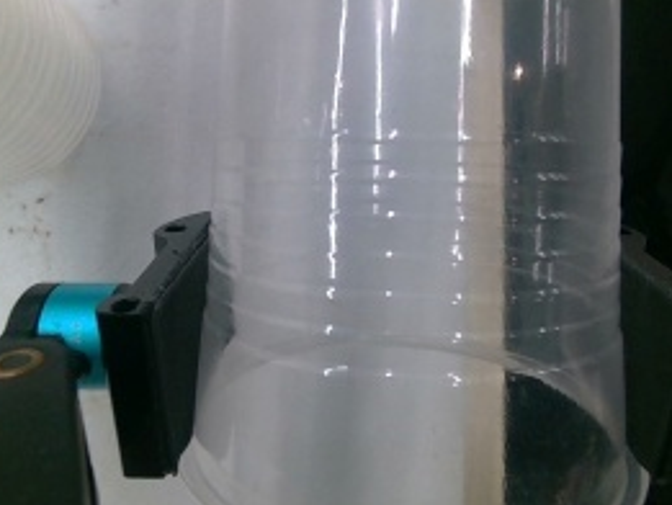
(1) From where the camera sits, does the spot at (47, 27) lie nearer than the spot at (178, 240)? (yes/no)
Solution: No.
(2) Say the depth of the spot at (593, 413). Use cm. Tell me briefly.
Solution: The camera is 8.7cm from the spot at (593, 413).
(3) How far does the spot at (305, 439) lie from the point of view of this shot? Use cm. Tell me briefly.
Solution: 8.8cm, roughly.
